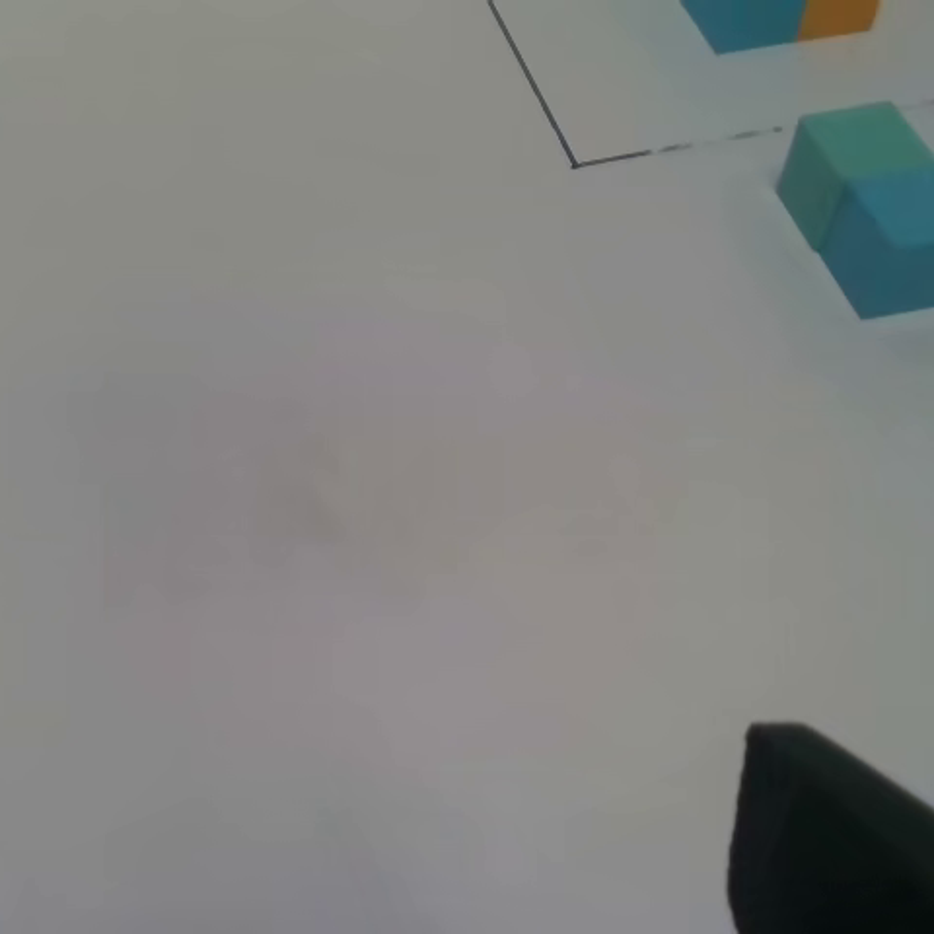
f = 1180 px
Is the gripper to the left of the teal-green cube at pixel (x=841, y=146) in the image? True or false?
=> true
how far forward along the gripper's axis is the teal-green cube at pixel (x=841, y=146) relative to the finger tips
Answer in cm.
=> 38.9 cm
